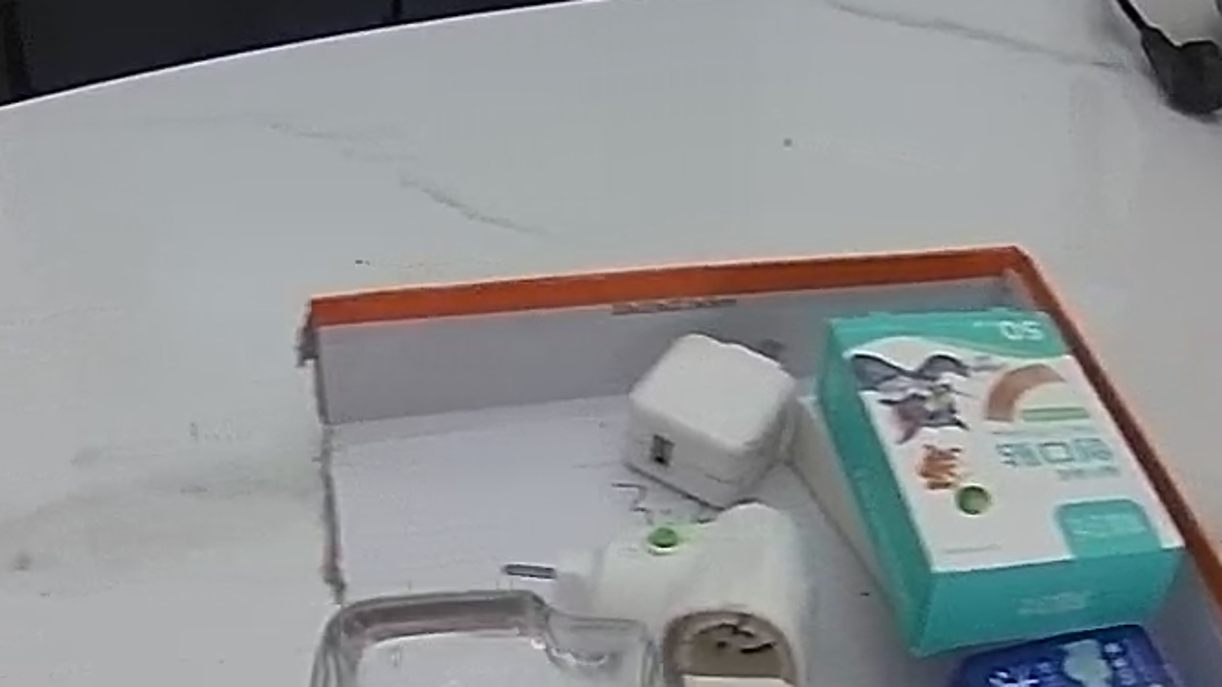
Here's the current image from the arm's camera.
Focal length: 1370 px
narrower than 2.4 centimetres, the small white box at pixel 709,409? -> no
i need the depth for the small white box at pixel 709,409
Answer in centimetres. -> about 39.3 centimetres
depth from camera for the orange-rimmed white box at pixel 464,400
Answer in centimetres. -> about 42.0 centimetres
